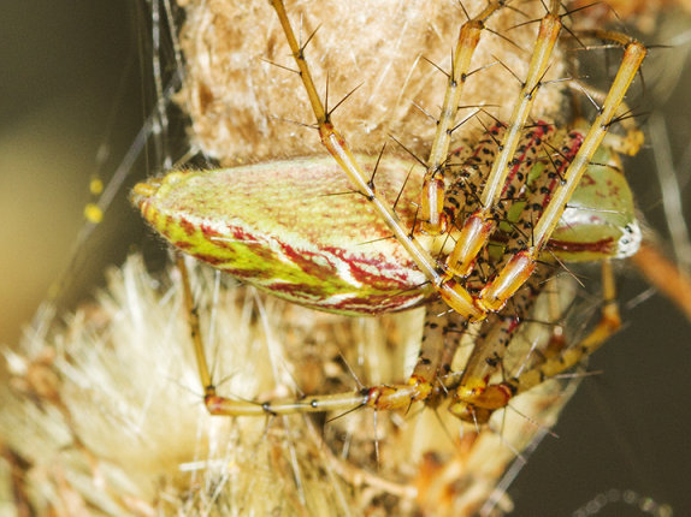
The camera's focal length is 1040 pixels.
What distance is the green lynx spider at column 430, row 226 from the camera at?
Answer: 3.9 cm
